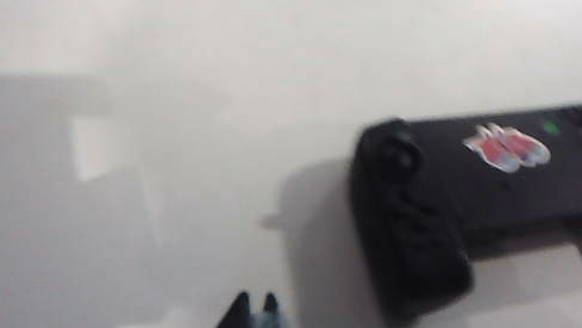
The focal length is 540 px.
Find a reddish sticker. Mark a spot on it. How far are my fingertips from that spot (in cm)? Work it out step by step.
Where the fingertips would meet: at (253, 313), depth ≈ 9.5 cm
Reddish sticker: at (508, 149), depth ≈ 33.6 cm
Forward = object depth - fingertip depth = 33.6 - 9.5 = 24.1 cm
Right of the fingertips ≈ 13.5 cm
Down from the fingertips ≈ -0.5 cm
Total distance = √(forward² + right² + down²) = √(24.1² + 13.5² + (-0.5)²) = 27.6 cm
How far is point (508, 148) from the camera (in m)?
0.337
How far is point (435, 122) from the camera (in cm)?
34.0
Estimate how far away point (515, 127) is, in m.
0.351
